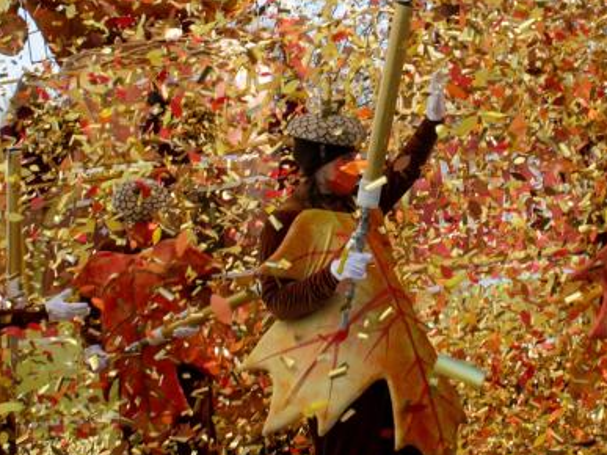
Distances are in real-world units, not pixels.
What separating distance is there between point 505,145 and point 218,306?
5.04 ft

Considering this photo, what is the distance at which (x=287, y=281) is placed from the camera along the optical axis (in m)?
4.44

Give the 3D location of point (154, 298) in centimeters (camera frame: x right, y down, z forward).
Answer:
(-77, 36, 617)

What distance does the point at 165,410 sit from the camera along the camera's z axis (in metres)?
6.01

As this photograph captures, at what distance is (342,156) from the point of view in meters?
4.56

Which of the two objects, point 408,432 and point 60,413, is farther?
point 60,413

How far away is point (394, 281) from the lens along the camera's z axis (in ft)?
14.8

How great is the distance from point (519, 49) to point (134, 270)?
251cm

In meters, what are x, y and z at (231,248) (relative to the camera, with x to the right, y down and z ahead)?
(-0.37, 0.10, 6.09)

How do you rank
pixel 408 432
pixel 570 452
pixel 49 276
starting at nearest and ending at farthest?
pixel 408 432 → pixel 570 452 → pixel 49 276

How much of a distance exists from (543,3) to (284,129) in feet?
5.15

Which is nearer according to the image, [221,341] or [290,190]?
[290,190]

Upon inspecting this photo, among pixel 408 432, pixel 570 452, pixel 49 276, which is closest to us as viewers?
pixel 408 432

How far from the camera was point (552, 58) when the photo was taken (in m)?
4.62

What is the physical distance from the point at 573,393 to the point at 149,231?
2255mm

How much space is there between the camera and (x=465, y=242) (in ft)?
17.2

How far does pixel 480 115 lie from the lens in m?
4.39

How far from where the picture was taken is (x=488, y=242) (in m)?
5.16

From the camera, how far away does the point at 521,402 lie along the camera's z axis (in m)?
5.58

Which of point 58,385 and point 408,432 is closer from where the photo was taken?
point 408,432

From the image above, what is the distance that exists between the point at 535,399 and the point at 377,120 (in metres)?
2.21

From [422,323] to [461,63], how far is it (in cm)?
102

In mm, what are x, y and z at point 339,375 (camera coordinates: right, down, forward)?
(130, 533, 4385)
